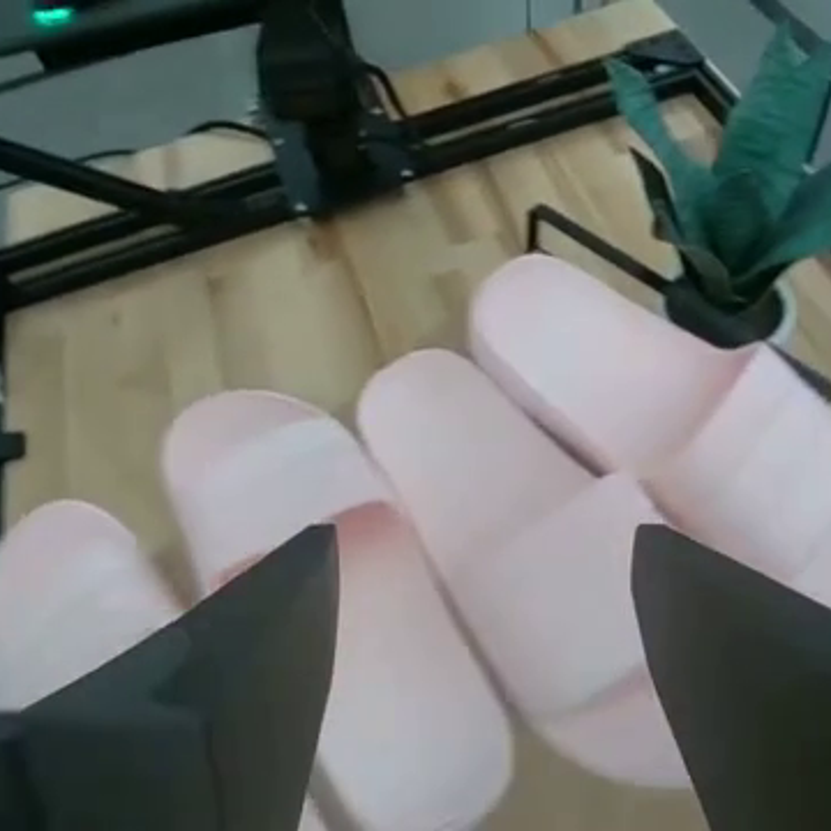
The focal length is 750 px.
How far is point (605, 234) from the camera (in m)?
0.683
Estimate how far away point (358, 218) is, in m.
0.738
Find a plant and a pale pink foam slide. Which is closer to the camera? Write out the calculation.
Plant: pixel (751, 215), depth ≈ 44.8 cm
Pale pink foam slide: pixel (527, 522), depth ≈ 32.7 cm
Comparison: 32.7 < 44.8
Closer: pale pink foam slide
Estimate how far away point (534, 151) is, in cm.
75.5
